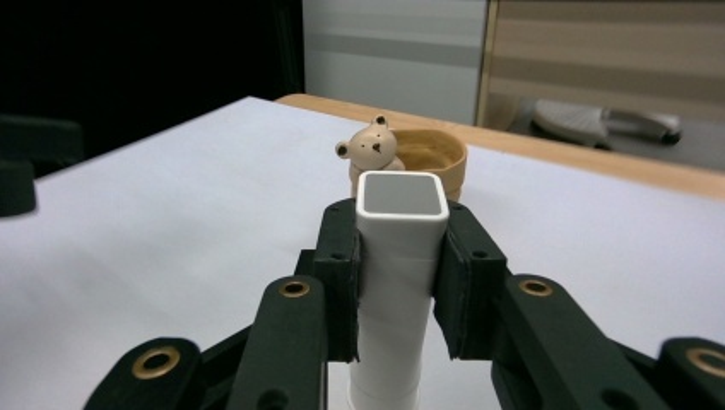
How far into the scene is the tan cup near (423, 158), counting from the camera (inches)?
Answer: About 10.8 inches.
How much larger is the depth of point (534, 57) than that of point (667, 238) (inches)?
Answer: Close to 38.9 inches.
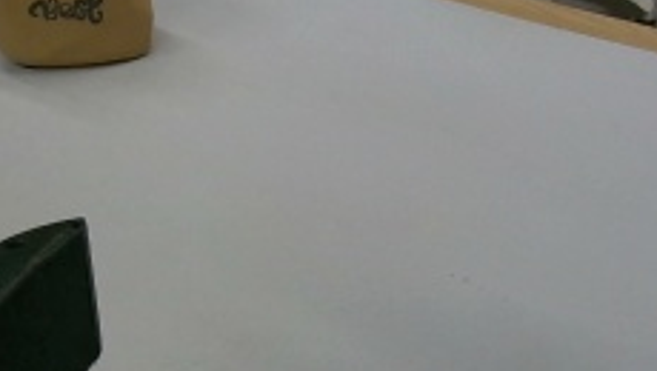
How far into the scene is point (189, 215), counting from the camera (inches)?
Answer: About 9.1 inches.
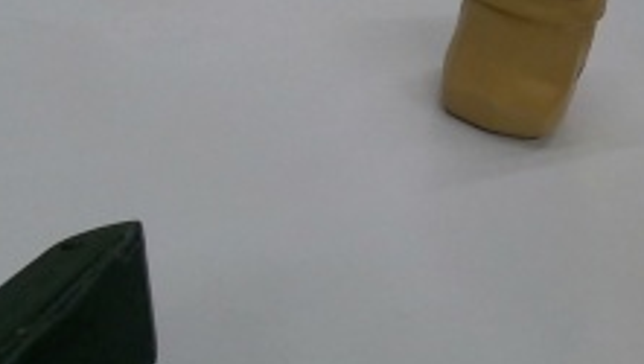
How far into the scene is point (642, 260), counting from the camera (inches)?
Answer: About 9.8 inches.
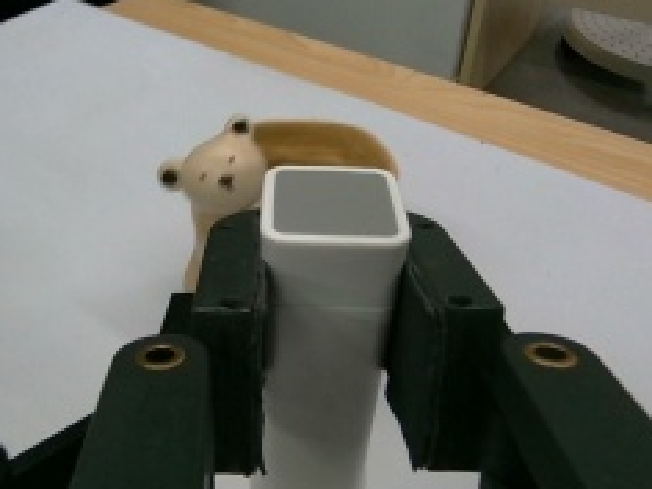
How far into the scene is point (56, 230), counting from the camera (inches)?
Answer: About 12.0 inches.
